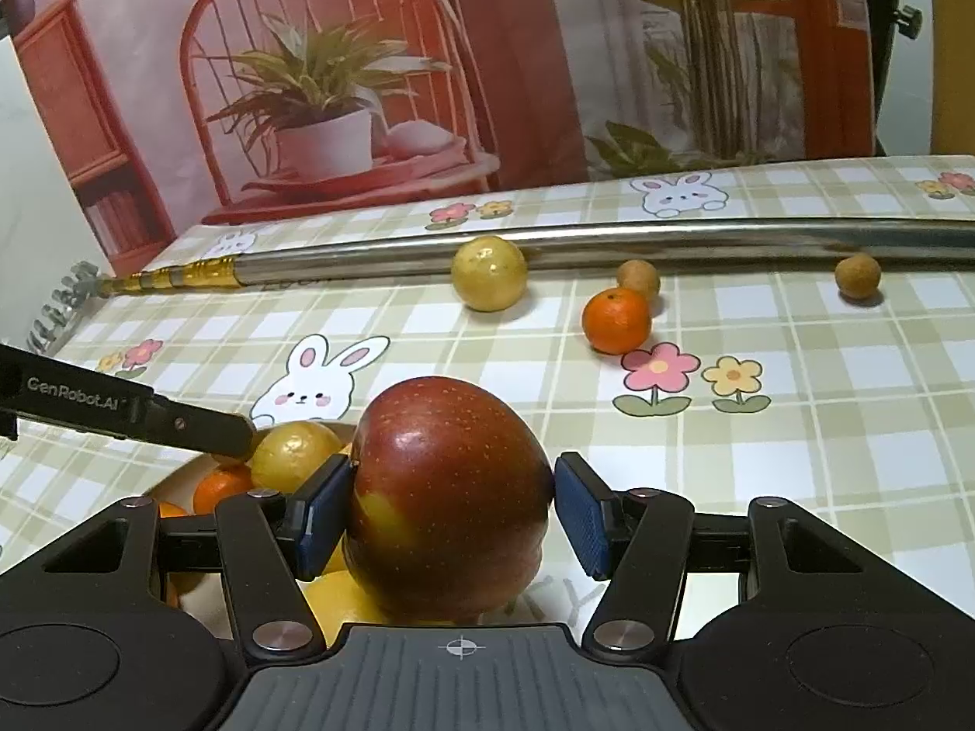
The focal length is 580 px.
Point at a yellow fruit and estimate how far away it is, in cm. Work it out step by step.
Pixel: (489, 273)
Edge pixels: (450, 274), (528, 274)
Size in pixels = 528 − 450 = 78 px
Actual size ≈ 4.9 cm
Depth = focal length × actual size ÷ size in pixels = 580 × 4.9 ÷ 78 = 36.4 cm
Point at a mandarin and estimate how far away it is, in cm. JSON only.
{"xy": [615, 320], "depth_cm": 29.8}
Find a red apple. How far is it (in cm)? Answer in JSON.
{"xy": [450, 494], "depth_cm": 11.5}
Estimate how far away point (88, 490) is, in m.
0.330
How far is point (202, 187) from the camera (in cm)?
83.3
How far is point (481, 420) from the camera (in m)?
0.126
